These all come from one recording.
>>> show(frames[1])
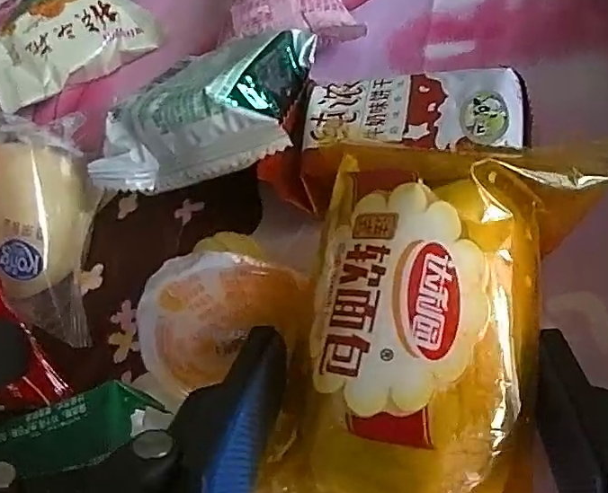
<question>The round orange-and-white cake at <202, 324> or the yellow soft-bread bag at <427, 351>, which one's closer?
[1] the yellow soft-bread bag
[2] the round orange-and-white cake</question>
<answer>[1] the yellow soft-bread bag</answer>
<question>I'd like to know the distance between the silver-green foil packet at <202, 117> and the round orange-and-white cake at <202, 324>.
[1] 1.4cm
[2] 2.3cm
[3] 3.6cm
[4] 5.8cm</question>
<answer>[4] 5.8cm</answer>
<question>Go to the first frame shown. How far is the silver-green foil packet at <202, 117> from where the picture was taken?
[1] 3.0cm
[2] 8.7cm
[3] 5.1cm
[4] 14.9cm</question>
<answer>[4] 14.9cm</answer>
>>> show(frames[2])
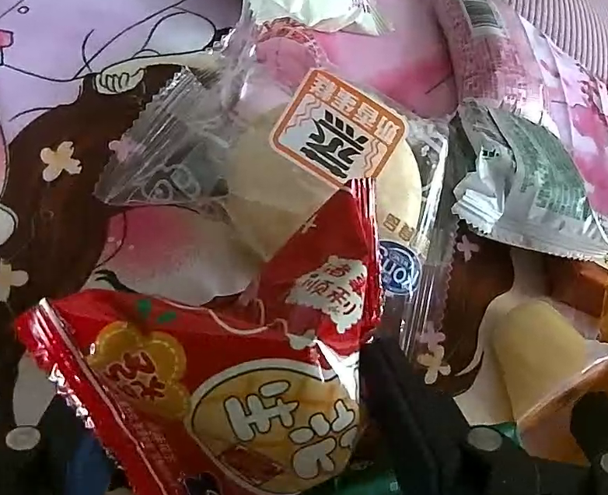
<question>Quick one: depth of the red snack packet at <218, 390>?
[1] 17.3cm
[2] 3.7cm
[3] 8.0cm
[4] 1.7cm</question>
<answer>[3] 8.0cm</answer>
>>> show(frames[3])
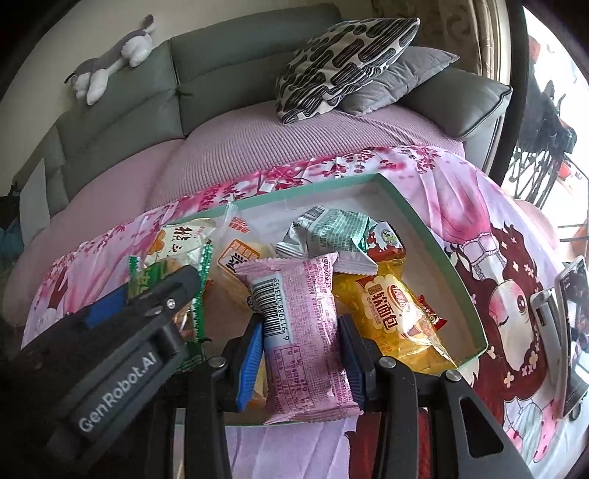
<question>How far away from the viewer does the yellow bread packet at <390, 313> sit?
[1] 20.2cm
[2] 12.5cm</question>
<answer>[2] 12.5cm</answer>
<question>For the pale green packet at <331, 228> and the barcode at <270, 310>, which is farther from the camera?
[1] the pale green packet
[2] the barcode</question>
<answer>[1] the pale green packet</answer>
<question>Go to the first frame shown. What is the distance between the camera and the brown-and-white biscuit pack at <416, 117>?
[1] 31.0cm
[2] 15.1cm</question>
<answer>[2] 15.1cm</answer>
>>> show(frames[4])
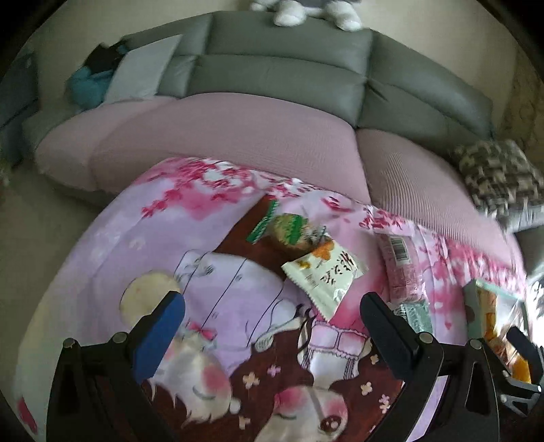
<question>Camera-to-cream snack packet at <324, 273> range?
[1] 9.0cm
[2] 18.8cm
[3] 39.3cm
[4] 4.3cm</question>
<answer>[2] 18.8cm</answer>
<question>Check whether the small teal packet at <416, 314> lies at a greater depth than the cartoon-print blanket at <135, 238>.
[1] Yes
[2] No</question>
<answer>[2] No</answer>
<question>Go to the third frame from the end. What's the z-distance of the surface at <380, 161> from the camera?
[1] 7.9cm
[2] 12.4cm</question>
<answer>[2] 12.4cm</answer>
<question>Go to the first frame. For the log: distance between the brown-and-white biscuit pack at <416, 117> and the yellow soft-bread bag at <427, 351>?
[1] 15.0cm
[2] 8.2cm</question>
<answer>[2] 8.2cm</answer>
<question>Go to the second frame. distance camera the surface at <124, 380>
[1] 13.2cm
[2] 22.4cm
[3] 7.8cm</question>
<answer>[3] 7.8cm</answer>
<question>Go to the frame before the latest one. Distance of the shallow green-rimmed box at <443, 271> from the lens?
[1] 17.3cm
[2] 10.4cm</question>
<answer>[1] 17.3cm</answer>
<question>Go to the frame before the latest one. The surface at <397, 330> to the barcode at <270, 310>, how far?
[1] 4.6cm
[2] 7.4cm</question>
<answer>[2] 7.4cm</answer>
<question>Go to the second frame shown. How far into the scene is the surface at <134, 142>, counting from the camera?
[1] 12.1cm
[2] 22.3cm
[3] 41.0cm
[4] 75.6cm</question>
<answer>[1] 12.1cm</answer>
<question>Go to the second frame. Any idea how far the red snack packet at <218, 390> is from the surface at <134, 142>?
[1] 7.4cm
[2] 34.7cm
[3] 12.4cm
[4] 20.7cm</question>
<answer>[1] 7.4cm</answer>
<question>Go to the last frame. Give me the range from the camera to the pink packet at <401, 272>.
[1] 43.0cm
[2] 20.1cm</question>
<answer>[2] 20.1cm</answer>
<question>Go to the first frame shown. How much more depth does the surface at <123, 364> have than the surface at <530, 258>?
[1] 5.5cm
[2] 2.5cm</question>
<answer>[1] 5.5cm</answer>
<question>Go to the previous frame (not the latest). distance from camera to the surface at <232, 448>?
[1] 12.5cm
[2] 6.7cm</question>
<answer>[1] 12.5cm</answer>
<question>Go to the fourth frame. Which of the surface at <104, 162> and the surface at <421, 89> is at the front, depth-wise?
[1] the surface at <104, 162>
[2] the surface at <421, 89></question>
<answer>[1] the surface at <104, 162></answer>
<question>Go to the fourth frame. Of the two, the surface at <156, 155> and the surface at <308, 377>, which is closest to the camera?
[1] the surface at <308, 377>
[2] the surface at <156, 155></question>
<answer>[1] the surface at <308, 377></answer>
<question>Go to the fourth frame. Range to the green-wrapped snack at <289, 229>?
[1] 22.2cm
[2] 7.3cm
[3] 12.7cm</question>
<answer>[1] 22.2cm</answer>
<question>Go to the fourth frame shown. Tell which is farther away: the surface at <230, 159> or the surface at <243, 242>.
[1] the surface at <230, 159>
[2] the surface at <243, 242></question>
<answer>[1] the surface at <230, 159></answer>
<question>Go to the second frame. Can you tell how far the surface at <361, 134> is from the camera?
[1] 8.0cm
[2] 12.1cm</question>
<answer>[2] 12.1cm</answer>
